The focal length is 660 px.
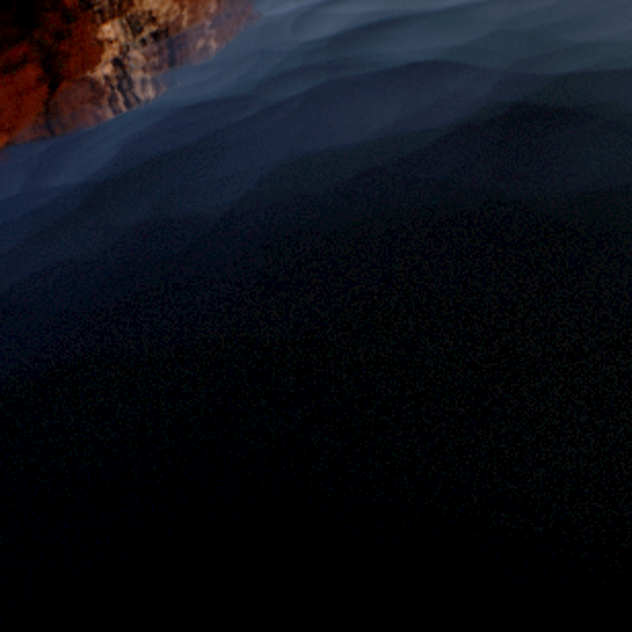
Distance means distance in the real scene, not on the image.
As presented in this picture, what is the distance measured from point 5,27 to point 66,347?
23.9 metres

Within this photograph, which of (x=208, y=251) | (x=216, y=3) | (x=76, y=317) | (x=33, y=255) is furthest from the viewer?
(x=216, y=3)

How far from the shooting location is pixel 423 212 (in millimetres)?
11555

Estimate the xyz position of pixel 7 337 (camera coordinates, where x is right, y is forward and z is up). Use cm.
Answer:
(-536, 1068, -36)

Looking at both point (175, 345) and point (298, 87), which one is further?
point (298, 87)

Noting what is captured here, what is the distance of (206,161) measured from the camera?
1452 cm

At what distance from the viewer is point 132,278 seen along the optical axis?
11477 mm

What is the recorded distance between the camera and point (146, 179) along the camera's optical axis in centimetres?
1434

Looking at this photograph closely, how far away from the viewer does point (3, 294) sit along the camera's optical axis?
11753 millimetres

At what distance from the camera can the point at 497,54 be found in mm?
15856

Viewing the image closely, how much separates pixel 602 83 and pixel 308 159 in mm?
5757

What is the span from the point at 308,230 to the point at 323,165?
229 cm

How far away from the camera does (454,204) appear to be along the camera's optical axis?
11588mm

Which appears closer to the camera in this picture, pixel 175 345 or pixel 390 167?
pixel 175 345

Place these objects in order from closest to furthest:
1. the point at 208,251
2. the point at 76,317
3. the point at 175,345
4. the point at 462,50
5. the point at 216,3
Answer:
the point at 175,345, the point at 76,317, the point at 208,251, the point at 462,50, the point at 216,3

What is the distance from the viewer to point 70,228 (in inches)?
521

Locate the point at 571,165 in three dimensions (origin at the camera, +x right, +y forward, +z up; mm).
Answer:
(4145, 11909, 2482)

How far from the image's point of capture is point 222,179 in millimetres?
13728

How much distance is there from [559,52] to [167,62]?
1098cm

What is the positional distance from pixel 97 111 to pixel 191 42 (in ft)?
15.6

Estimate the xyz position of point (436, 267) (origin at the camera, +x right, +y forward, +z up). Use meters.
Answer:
(1.72, 10.36, 0.70)

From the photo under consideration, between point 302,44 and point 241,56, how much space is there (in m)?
1.78
